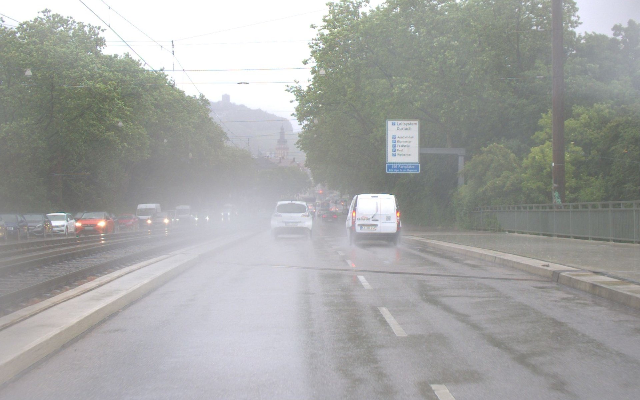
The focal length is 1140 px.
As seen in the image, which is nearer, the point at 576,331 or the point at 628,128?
the point at 576,331

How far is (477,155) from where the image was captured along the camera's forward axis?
67.9 metres

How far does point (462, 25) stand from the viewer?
2590 inches

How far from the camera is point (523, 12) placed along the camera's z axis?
6513cm

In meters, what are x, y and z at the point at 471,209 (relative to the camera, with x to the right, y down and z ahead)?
(8.60, 0.78, 63.89)

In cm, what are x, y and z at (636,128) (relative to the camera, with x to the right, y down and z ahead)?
(1407, -296, 5047)

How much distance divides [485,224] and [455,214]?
1110 cm

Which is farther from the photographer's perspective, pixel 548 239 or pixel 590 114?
pixel 590 114

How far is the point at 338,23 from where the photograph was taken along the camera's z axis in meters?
70.5

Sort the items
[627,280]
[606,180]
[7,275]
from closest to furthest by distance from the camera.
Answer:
[627,280], [7,275], [606,180]

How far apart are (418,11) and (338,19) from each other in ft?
19.3

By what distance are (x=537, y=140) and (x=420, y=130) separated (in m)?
8.98

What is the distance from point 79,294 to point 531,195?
3994 cm

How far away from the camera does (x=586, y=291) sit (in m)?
17.5

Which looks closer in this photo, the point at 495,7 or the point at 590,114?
the point at 590,114

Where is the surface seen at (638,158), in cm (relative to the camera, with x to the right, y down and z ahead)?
(1342, -158, 4774)

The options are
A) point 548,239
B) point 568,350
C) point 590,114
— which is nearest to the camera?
point 568,350

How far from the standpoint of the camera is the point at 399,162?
66323mm

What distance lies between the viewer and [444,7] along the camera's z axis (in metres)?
67.8

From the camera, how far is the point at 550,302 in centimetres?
1577

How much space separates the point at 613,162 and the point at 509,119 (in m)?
13.1

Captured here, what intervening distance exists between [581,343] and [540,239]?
33.8 meters

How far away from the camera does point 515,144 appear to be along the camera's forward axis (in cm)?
5901
